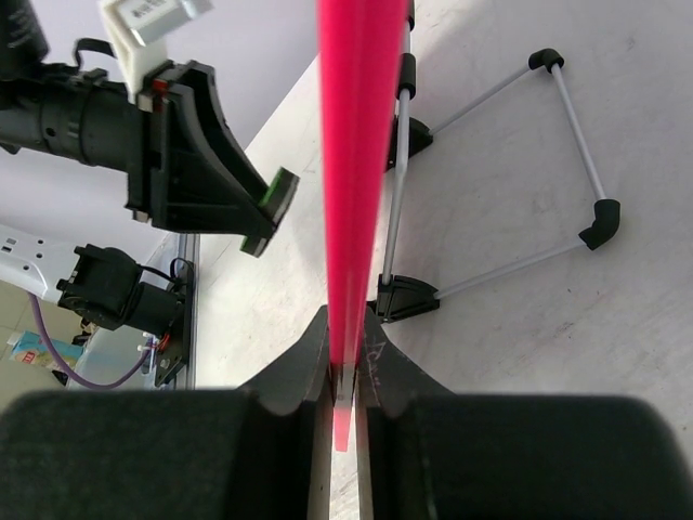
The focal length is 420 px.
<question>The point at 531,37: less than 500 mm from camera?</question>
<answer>Yep</answer>
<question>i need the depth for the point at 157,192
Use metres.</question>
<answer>Close to 0.281 m.</answer>
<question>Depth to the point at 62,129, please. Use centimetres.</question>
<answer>It's about 26.4 cm away.</answer>
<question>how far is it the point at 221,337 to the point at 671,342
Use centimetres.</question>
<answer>Roughly 41.3 cm in a straight line.</answer>
